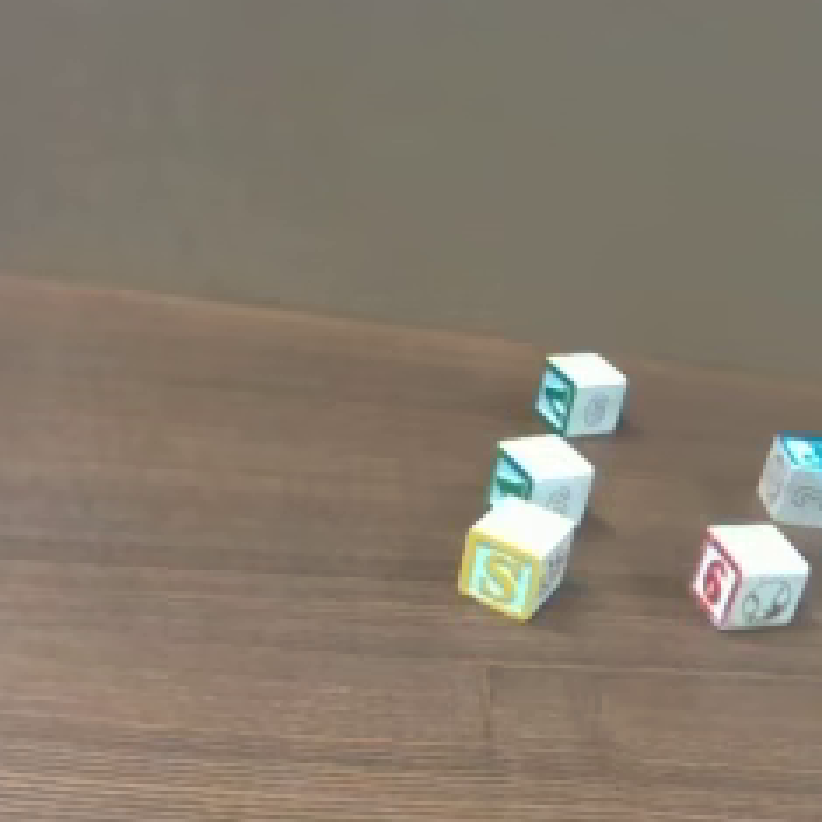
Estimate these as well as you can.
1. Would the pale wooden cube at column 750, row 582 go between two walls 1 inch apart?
No.
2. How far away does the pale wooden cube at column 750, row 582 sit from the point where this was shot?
Somewhere near 16.5 inches.
